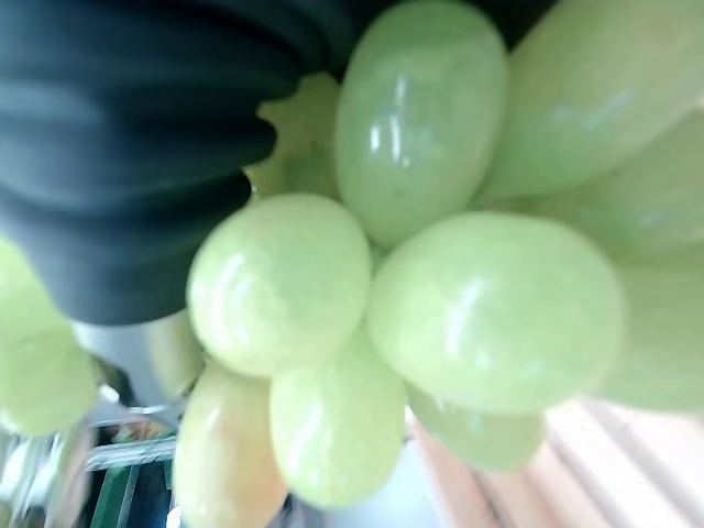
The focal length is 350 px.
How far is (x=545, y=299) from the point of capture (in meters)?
0.041

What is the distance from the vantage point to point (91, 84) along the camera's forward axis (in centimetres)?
4.3

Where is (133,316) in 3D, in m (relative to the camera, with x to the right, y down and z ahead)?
(-0.043, 0.007, 0.073)

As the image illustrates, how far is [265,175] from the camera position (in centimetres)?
7.6

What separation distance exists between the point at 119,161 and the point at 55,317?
6.3cm

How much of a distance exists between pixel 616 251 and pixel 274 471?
71mm

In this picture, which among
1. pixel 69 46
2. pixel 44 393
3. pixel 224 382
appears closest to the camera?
pixel 69 46

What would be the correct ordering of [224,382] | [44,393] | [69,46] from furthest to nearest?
1. [44,393]
2. [224,382]
3. [69,46]

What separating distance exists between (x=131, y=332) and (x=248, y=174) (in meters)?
0.043

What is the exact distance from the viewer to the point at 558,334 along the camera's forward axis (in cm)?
4.1

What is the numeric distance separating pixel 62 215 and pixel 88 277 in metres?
0.013

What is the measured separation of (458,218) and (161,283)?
0.058m

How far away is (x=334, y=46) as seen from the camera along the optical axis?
0.055m

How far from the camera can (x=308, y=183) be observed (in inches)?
2.90

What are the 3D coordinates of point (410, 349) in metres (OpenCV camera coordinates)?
(0.010, 0.009, 0.048)

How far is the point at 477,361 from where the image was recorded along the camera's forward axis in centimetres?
4.2

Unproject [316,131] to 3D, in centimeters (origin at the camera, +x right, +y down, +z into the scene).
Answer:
(-0.4, -3.0, 7.1)

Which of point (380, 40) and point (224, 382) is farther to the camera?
point (224, 382)

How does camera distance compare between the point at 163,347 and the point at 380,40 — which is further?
the point at 163,347

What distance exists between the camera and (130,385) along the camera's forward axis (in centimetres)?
8.6

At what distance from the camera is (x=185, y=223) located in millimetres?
65

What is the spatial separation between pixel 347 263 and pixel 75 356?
0.091 m

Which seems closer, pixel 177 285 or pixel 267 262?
pixel 267 262
